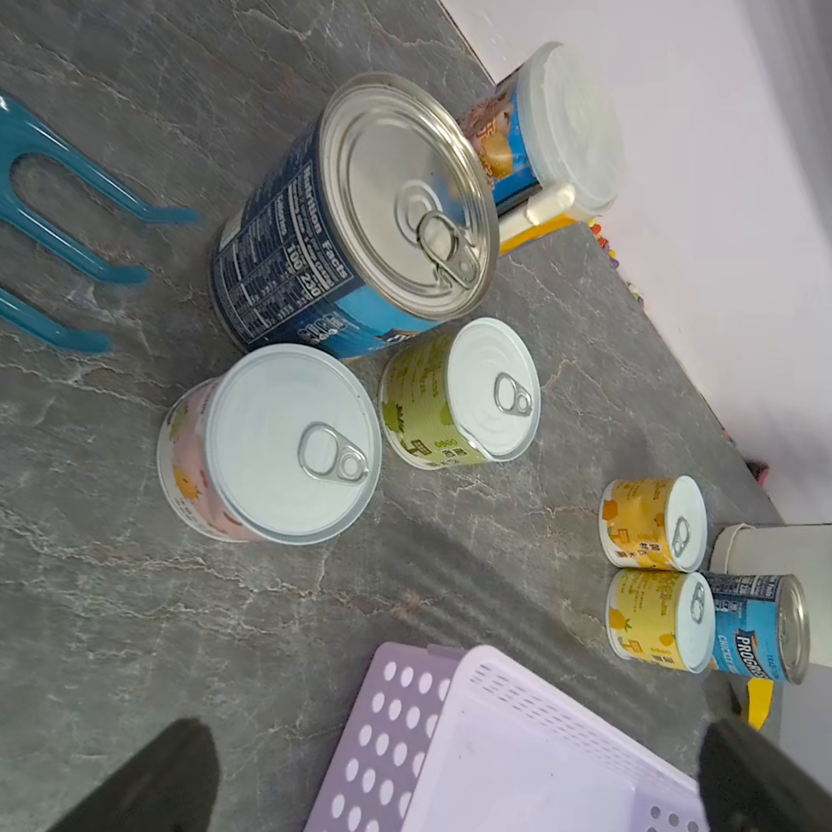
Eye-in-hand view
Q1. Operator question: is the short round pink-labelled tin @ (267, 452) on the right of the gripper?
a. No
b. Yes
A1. a

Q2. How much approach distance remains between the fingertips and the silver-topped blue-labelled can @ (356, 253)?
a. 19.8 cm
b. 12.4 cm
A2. b

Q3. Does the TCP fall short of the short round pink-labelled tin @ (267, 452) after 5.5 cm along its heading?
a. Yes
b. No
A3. a

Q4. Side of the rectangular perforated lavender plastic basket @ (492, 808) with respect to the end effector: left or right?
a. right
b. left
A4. a

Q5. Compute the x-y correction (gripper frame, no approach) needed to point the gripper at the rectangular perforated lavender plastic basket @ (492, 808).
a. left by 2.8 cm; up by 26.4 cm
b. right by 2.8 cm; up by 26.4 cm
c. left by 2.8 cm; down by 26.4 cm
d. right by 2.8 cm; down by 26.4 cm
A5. d

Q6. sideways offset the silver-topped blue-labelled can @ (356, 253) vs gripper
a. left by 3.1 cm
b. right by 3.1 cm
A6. a

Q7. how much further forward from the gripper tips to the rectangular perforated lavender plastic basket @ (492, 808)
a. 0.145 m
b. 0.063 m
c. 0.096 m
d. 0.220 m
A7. a

